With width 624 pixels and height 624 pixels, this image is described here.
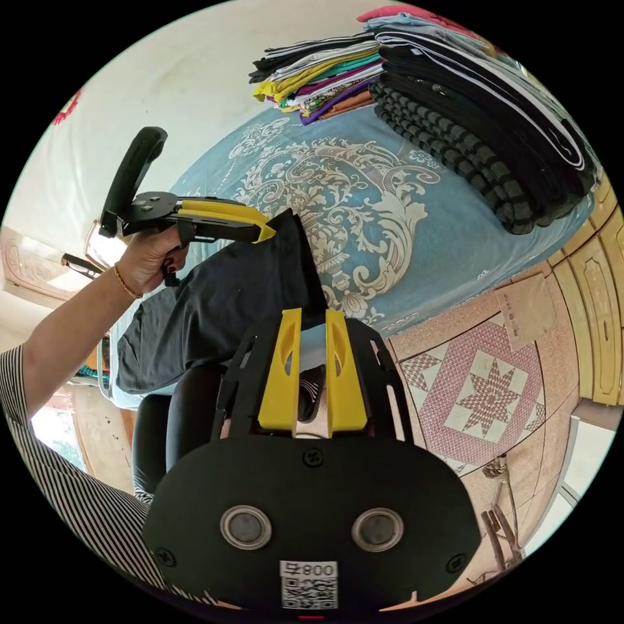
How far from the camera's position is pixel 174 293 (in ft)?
1.422

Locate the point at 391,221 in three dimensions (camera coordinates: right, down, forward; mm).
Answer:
(114, -142, 233)

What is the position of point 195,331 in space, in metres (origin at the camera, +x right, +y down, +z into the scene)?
(-0.259, 0.029, 0.352)

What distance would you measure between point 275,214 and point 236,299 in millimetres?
188

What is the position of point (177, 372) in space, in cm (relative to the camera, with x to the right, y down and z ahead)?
(-34.2, 13.5, 36.8)

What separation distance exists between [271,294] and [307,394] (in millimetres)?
613

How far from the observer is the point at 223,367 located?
334mm

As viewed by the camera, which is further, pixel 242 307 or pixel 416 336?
pixel 416 336

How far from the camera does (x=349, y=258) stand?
24.9 cm

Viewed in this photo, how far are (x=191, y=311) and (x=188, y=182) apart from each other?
0.774 meters

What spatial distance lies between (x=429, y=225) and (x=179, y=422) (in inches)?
19.09

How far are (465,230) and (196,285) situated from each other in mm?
551

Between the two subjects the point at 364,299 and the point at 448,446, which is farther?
the point at 448,446

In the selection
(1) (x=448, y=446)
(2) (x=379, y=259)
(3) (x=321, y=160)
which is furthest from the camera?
(1) (x=448, y=446)

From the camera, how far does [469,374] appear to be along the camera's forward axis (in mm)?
671

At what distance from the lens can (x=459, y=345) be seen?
2.311ft

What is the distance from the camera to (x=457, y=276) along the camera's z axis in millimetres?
229

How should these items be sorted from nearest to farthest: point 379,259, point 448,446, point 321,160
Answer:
point 379,259, point 321,160, point 448,446

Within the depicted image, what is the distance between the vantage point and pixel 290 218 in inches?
11.63

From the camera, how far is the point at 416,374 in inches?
30.37

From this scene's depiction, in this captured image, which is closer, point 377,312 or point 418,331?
point 377,312

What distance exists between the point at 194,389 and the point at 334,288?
0.946 feet

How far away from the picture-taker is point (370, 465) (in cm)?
4.2
